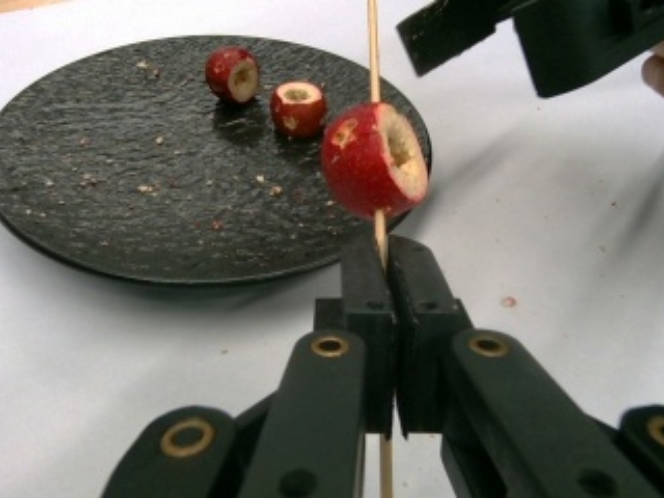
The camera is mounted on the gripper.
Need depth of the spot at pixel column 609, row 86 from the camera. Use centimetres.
34.8 centimetres.
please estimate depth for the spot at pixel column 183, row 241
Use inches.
7.1 inches.
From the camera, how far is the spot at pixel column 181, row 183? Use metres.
0.210 metres.
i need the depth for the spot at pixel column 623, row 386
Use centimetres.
16.8 centimetres.
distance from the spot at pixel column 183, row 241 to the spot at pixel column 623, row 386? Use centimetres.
17.8 centimetres.
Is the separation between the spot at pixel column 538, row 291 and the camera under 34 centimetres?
Yes.
